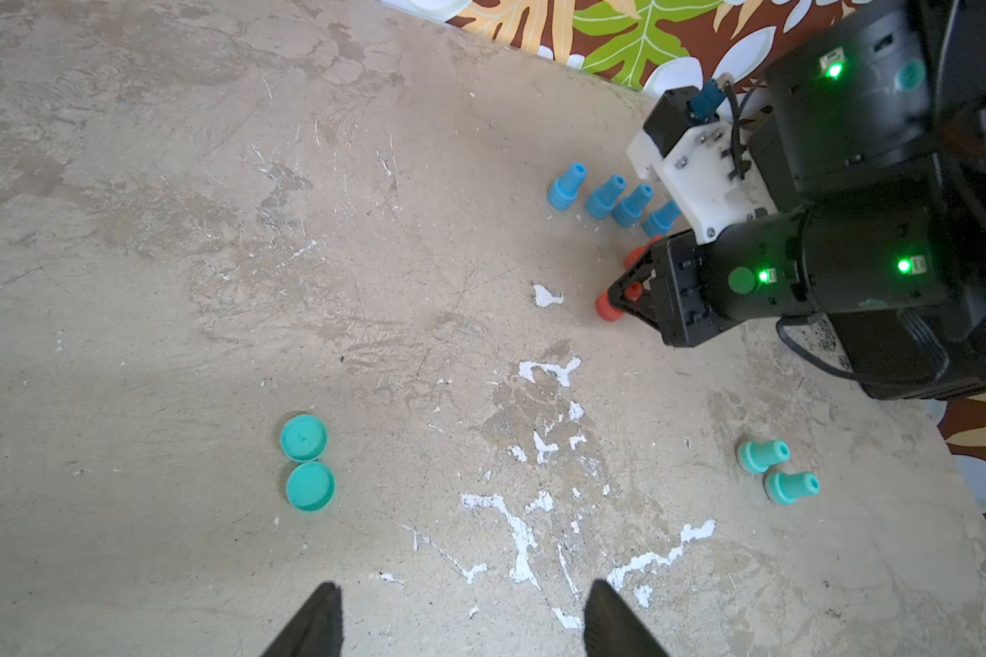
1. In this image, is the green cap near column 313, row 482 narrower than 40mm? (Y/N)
Y
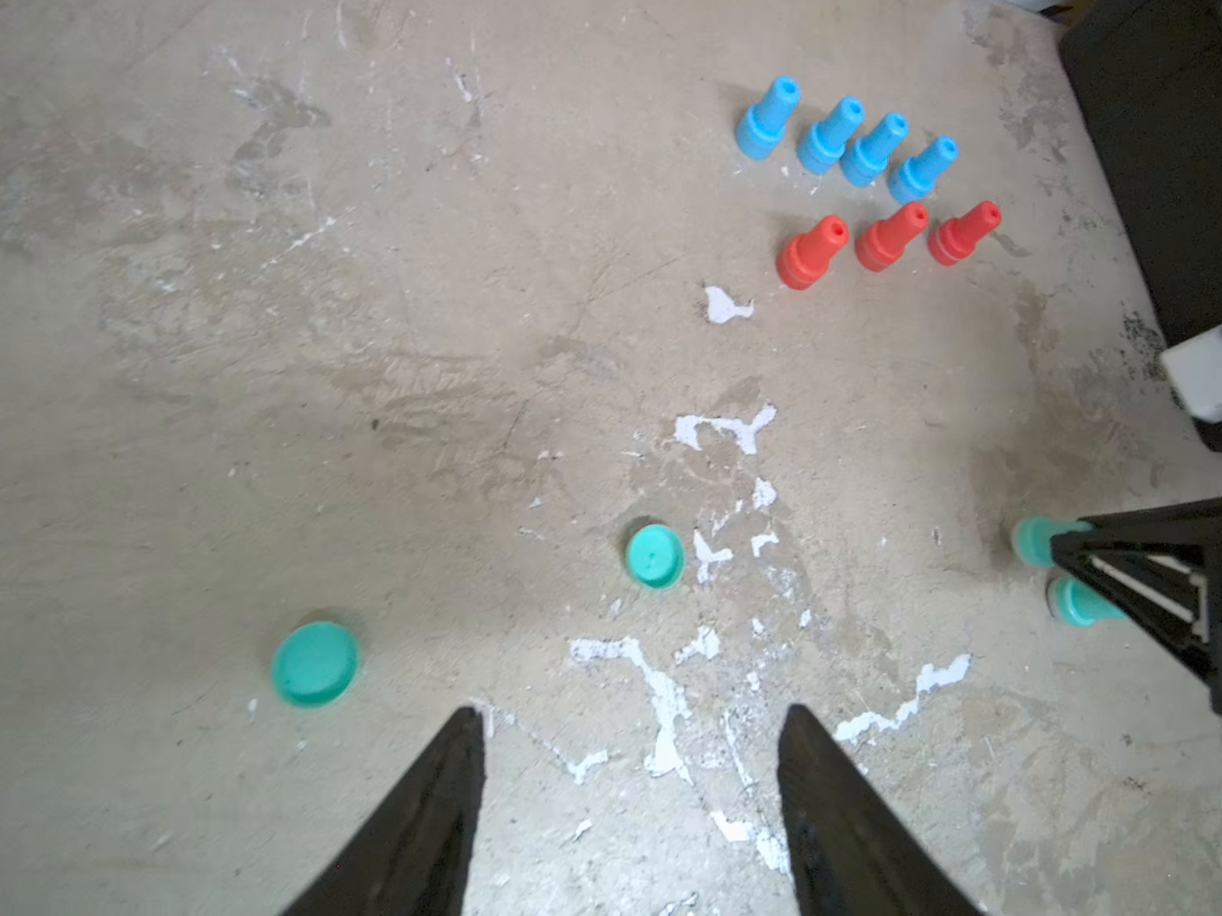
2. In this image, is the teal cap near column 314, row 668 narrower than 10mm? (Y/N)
N
